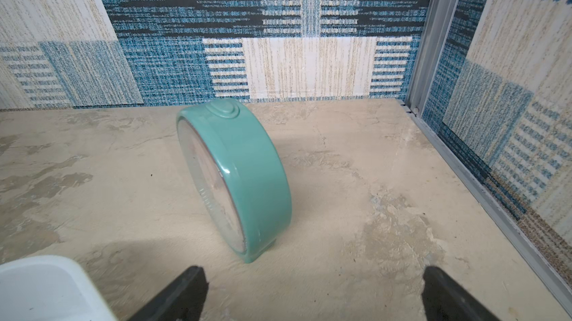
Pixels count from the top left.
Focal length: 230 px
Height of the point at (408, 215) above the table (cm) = 0
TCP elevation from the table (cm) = 11
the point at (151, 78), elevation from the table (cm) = 4
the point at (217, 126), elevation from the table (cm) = 13
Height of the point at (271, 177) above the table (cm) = 10
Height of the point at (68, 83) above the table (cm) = 3
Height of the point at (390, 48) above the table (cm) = 8
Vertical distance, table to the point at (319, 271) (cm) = 0
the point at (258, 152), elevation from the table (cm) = 11
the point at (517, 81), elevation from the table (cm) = 11
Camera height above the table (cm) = 21
